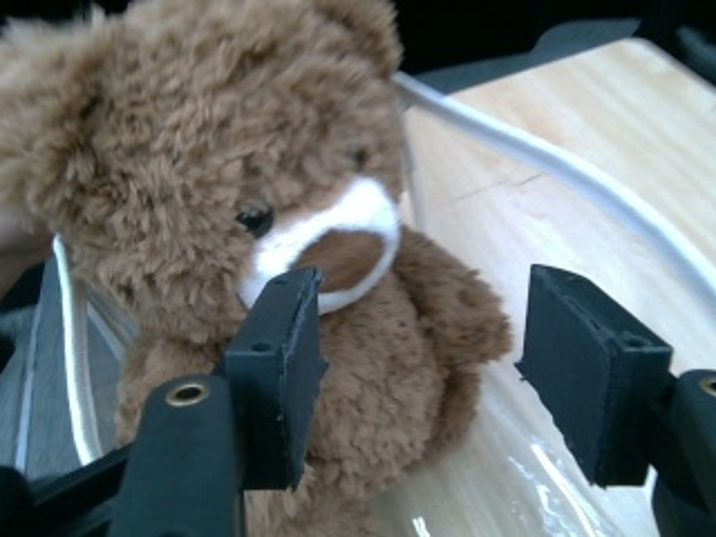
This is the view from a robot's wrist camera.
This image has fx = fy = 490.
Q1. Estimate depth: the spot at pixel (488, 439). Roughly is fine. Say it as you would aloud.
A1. Thirty-two centimetres.

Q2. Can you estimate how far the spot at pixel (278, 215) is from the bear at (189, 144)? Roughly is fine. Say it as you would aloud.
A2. Three centimetres.

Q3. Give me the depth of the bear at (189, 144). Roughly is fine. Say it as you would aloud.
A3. Fifteen centimetres.

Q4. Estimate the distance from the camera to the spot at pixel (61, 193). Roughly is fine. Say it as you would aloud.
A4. Fifteen centimetres.

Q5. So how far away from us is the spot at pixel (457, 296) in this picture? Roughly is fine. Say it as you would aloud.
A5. Twenty-five centimetres.

